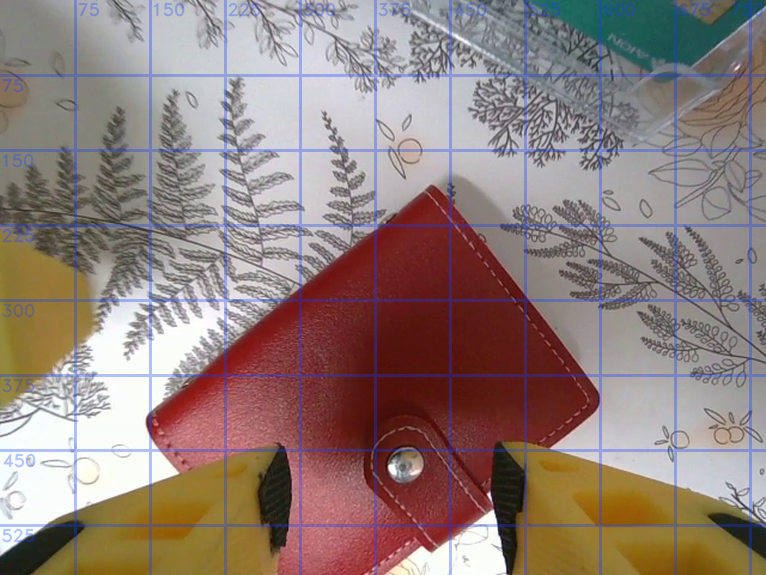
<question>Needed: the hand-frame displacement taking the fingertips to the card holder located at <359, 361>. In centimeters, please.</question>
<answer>left 0.8 cm / up 0.0 cm / forward 3.7 cm</answer>
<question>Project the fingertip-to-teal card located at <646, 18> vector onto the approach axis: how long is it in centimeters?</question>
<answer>approximately 6.6 cm</answer>
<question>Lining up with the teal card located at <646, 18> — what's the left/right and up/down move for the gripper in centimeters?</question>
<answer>right 6.6 cm / up 8.4 cm</answer>
